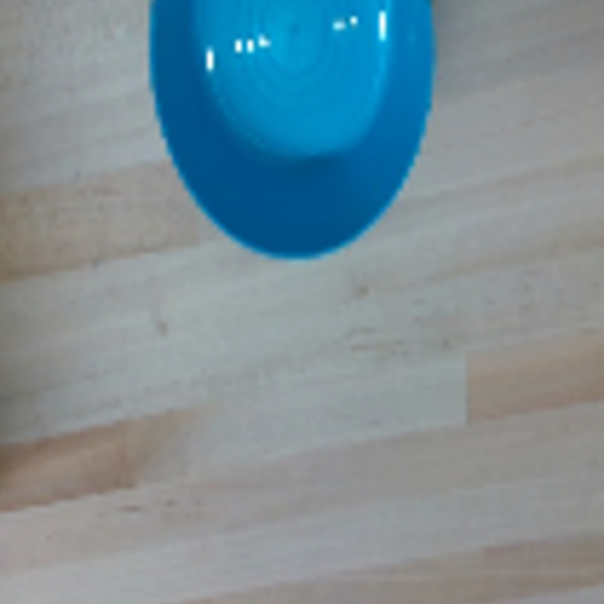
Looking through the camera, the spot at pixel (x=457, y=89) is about 334 mm away.
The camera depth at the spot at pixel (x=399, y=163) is 317 mm.
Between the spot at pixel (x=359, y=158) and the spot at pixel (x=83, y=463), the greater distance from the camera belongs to the spot at pixel (x=83, y=463).
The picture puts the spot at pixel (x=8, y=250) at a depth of 369 mm.
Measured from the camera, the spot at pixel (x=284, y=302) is 377 mm away.
